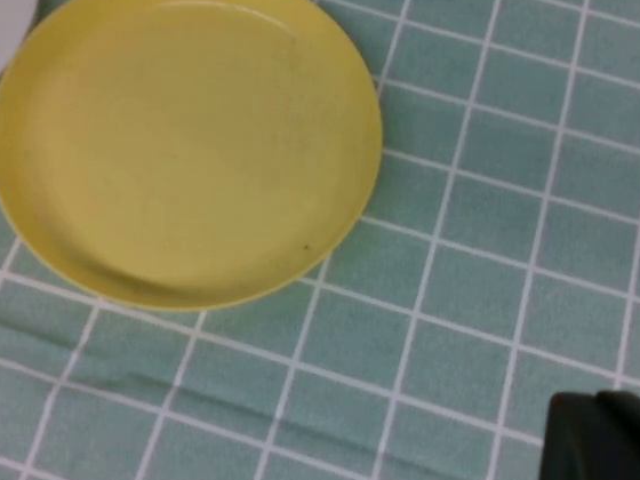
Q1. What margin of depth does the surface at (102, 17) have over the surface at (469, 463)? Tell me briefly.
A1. About 60 millimeters further away.

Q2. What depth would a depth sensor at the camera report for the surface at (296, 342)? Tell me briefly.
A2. 332 millimeters.

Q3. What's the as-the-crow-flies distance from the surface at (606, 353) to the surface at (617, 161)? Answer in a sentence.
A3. My estimate is 106 millimeters.

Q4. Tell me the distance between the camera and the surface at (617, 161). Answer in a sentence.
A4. It's about 374 millimeters away.

